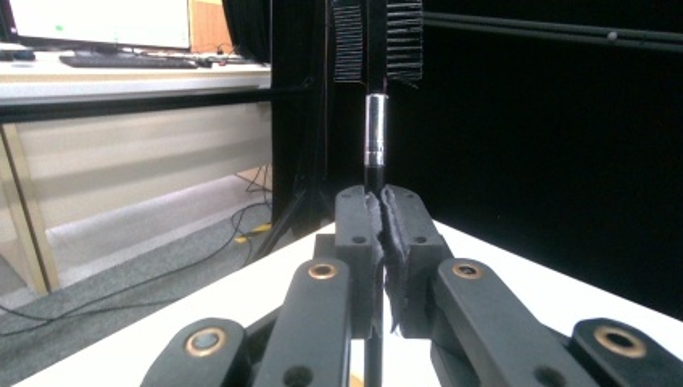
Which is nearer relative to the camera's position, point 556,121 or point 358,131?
point 556,121

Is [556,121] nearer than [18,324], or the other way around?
[556,121]

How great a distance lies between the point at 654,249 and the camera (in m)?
0.866

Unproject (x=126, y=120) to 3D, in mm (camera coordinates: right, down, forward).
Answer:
(-736, -250, 1184)

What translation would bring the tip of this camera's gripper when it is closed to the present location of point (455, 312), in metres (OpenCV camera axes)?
(0.011, 0.014, -0.050)

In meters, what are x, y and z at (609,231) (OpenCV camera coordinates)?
(0.700, 0.099, 0.907)

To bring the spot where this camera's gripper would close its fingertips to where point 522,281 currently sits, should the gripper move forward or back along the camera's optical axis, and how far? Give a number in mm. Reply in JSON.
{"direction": "forward", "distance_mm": 351}

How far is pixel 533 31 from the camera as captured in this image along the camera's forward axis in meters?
0.882

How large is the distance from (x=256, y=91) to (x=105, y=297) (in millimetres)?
889

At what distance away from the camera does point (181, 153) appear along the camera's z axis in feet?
4.581

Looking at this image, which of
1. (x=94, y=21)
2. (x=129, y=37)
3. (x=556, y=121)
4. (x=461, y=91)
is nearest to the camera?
(x=556, y=121)

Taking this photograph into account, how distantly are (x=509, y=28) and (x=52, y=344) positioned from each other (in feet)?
5.137

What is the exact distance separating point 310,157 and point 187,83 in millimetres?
521

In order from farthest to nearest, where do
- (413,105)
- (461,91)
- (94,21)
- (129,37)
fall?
(129,37) > (94,21) > (413,105) > (461,91)

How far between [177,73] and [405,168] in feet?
2.813

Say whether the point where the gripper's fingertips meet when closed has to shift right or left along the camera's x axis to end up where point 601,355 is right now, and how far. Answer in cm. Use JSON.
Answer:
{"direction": "right", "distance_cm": 3.0}

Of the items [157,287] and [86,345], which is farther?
[157,287]

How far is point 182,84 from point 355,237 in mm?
1347

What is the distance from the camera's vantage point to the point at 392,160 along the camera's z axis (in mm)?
1233

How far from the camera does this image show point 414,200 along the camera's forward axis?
0.096m

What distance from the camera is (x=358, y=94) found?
1.239m

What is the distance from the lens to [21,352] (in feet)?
3.236

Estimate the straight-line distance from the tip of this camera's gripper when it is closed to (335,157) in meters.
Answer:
1.285

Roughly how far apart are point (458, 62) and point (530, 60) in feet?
0.618

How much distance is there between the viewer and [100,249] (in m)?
1.353

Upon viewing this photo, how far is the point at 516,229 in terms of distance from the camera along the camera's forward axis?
3.405 feet

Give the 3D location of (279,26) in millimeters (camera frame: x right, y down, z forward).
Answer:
(-210, -558, 1165)
